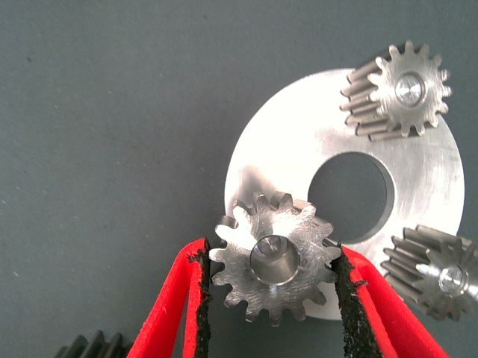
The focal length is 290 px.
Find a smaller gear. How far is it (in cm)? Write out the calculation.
Location: (272, 257)
Edges: (264, 308), (286, 194)
Size in the image = √((286 - 264)² + (308 - 194)²) = 116 px
True size ≈ 3.7 cm
Distance = focal length · true size / size in the image = 290 · 3.7 / 116 = 9.2 cm
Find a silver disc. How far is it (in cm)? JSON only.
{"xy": [426, 174], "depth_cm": 16.5}
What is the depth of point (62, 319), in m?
0.152
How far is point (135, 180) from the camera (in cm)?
15.0
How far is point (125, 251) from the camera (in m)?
0.153
